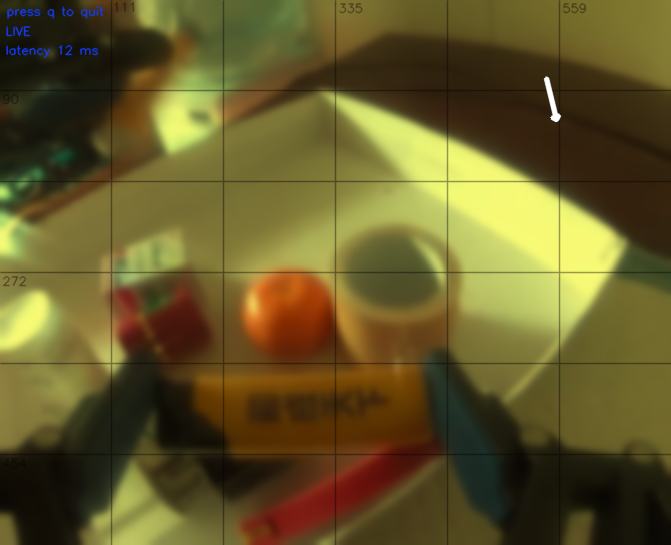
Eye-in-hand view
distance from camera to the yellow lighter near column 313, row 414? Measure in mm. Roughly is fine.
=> Somewhere near 107 mm.
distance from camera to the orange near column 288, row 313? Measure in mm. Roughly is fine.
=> Somewhere near 164 mm.
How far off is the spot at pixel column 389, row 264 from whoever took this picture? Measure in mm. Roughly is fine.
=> It's roughly 156 mm from the lens.
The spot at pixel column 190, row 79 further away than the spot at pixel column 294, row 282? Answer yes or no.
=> yes
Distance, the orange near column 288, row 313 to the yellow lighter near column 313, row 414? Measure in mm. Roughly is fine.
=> Around 63 mm, point to point.
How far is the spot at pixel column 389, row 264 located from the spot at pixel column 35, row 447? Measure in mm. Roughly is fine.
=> Close to 130 mm.
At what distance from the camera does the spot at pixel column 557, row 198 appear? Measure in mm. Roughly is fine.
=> Roughly 180 mm from the viewpoint.
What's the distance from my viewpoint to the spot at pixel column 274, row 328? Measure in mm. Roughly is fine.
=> Depth: 164 mm.
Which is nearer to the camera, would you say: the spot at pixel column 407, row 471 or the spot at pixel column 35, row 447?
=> Looks like the spot at pixel column 35, row 447.
